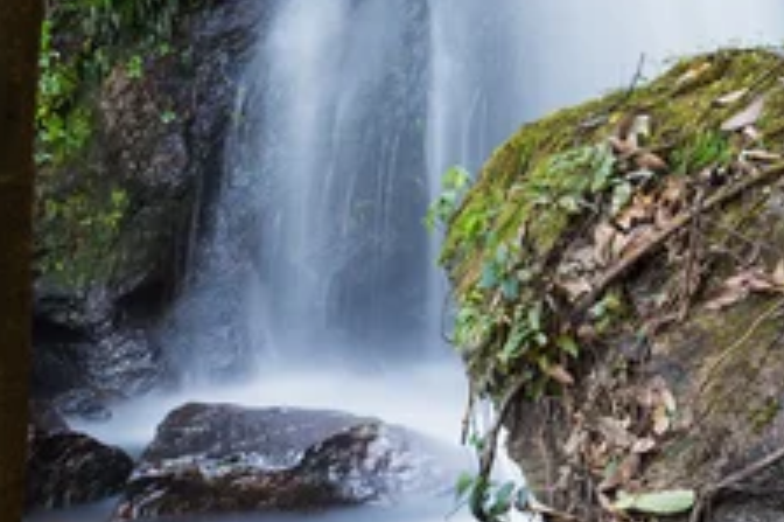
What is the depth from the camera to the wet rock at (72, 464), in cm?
583.2
